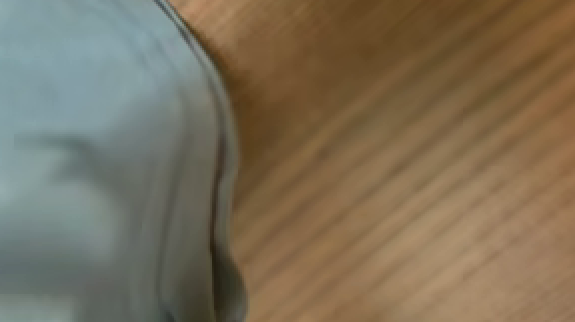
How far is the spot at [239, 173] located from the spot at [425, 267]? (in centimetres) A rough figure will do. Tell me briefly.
Roughly 8 centimetres in a straight line.
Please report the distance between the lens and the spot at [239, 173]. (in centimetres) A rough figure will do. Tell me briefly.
I'd estimate 24 centimetres.
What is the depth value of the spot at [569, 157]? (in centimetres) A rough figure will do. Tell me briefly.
Looks like 24 centimetres.
